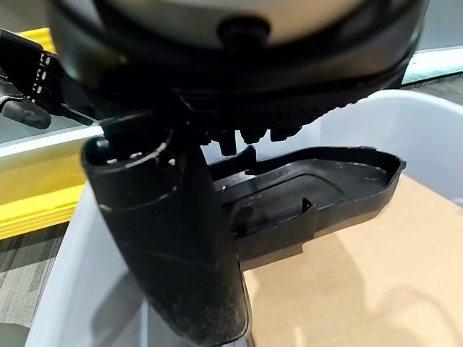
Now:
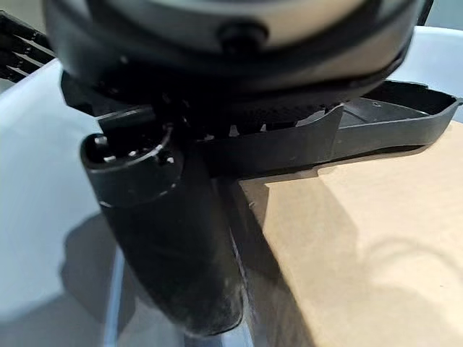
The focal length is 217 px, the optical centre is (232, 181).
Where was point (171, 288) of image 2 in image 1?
on the gripper
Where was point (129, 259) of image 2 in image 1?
on the gripper
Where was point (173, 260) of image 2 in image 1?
on the gripper
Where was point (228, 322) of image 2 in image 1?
on the gripper
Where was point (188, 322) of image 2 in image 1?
on the gripper
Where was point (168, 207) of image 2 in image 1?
on the gripper
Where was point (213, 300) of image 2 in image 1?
on the gripper
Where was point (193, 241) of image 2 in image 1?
on the gripper
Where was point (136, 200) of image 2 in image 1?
on the gripper
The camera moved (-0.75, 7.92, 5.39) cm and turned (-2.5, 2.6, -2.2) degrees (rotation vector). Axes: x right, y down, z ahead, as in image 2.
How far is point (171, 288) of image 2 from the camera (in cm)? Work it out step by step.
Same point in image 1: it moves with the camera, so can't triangulate
Depth ≈ 7.3 cm
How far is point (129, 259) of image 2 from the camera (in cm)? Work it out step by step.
Same point in image 1: it moves with the camera, so can't triangulate
Depth ≈ 6.6 cm
